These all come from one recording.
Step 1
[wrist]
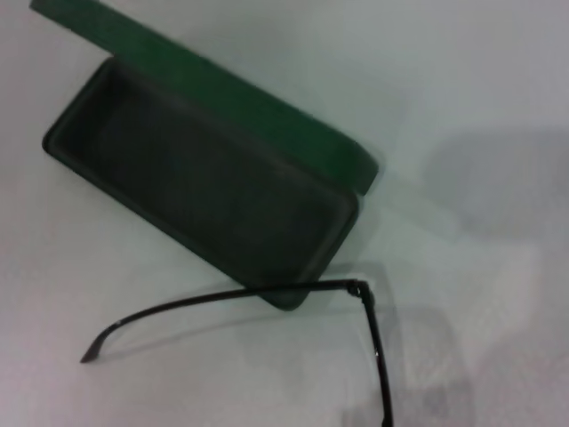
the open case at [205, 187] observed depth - 0.29 metres
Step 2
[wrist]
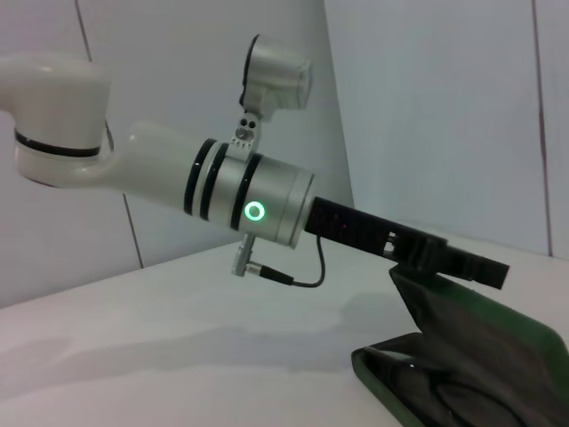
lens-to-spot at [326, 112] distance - 0.89 metres
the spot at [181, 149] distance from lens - 0.35 metres
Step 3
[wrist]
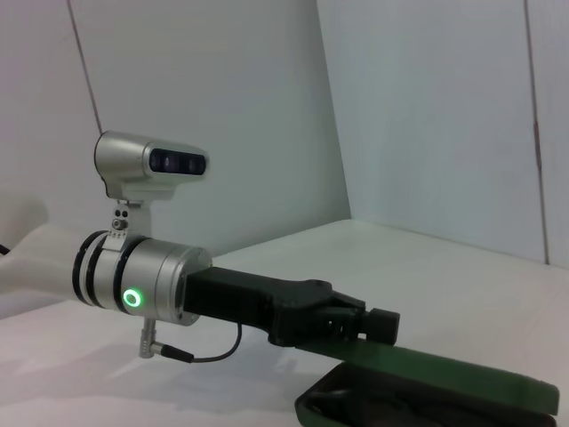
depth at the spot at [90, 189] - 0.73 metres
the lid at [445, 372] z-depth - 0.34 metres
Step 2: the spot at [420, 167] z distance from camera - 0.73 metres
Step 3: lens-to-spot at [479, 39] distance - 0.56 metres
